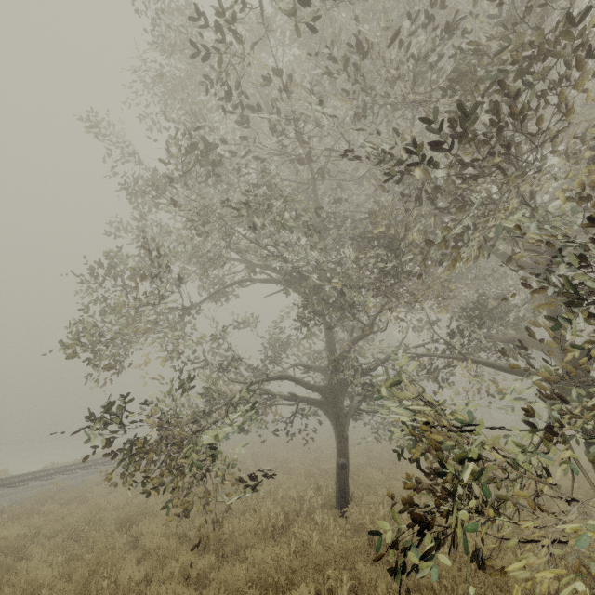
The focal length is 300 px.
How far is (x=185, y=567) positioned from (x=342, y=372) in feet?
18.3

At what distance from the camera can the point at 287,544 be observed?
19.6 feet

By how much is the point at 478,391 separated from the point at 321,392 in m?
4.21

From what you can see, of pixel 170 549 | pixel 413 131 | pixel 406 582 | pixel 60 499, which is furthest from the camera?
pixel 60 499

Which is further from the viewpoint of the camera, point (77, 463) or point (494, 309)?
point (77, 463)

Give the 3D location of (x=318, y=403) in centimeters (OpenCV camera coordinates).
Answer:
(66, 333, 938)

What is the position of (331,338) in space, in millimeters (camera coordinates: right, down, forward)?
(1144, 1395, 10031)

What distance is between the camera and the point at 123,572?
558 centimetres

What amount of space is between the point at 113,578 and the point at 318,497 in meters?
5.09

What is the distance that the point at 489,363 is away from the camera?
6934mm

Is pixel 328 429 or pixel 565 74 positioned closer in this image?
pixel 565 74

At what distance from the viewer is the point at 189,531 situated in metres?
8.09

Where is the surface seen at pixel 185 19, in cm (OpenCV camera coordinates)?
(-328, -815, 870)

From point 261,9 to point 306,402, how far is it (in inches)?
361

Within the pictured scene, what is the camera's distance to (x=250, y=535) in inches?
261

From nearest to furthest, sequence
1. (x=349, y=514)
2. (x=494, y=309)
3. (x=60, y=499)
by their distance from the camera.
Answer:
(x=349, y=514) → (x=494, y=309) → (x=60, y=499)

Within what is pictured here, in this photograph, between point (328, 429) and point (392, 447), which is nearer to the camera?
point (392, 447)

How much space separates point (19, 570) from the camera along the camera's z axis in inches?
244

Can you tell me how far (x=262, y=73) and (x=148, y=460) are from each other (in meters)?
7.27

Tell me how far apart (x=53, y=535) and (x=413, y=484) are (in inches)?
383
